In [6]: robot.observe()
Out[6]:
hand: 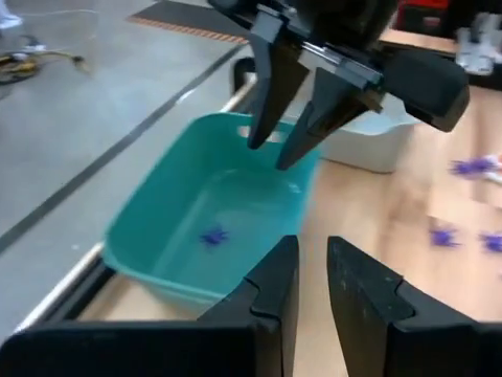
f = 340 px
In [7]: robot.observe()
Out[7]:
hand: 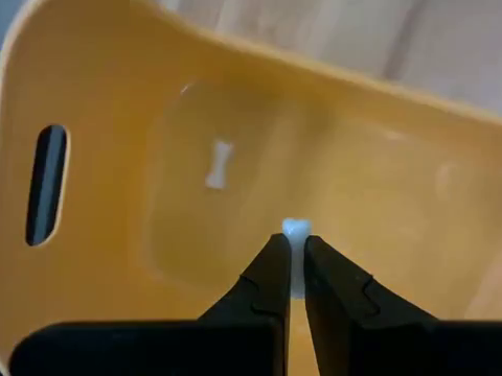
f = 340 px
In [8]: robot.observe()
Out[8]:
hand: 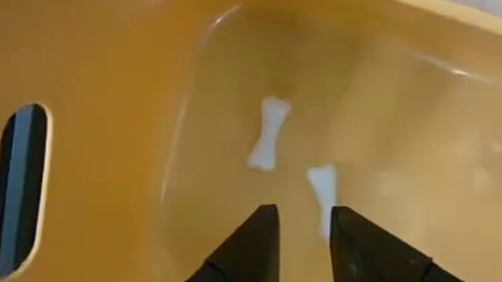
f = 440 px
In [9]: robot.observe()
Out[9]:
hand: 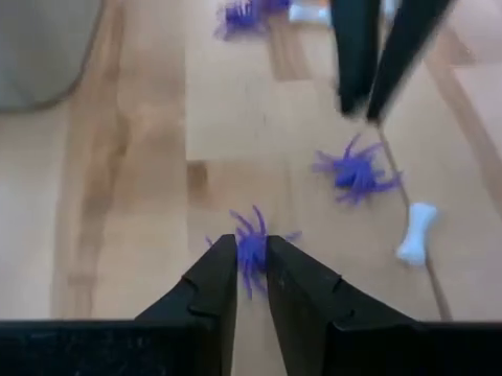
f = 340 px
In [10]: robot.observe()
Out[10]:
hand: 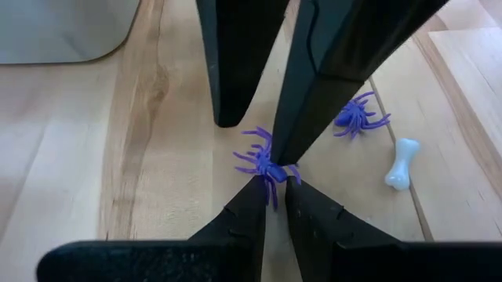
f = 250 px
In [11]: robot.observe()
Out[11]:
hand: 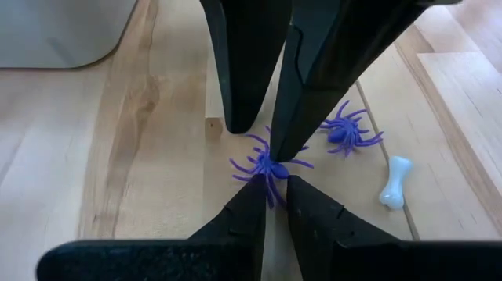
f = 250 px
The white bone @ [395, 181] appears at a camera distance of 4.3 inches.
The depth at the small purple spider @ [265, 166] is 4.5 inches.
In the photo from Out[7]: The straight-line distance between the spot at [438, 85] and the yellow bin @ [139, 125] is 5.4 inches.
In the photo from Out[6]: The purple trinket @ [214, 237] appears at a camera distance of 14.0 inches.
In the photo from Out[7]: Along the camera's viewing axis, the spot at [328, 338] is 2.9 inches out.
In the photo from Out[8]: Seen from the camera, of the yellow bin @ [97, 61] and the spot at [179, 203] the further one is the spot at [179, 203].
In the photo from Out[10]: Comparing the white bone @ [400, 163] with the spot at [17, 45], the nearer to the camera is the white bone @ [400, 163].
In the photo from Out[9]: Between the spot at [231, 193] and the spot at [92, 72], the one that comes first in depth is the spot at [231, 193].
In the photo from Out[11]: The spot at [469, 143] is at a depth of 4.9 inches.
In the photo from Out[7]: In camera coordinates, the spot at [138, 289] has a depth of 6.9 inches.
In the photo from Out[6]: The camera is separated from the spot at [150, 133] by 75.9 inches.
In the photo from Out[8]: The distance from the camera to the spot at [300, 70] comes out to 5.4 inches.
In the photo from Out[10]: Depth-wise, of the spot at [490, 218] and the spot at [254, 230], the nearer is the spot at [254, 230].
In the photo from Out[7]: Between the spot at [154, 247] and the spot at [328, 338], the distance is 5.2 inches.
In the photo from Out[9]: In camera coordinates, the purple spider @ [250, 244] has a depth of 5.0 inches.
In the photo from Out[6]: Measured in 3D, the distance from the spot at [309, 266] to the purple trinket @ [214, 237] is 4.0 inches.
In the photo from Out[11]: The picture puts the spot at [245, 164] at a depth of 4.6 inches.
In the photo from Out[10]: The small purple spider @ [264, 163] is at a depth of 4.6 inches.
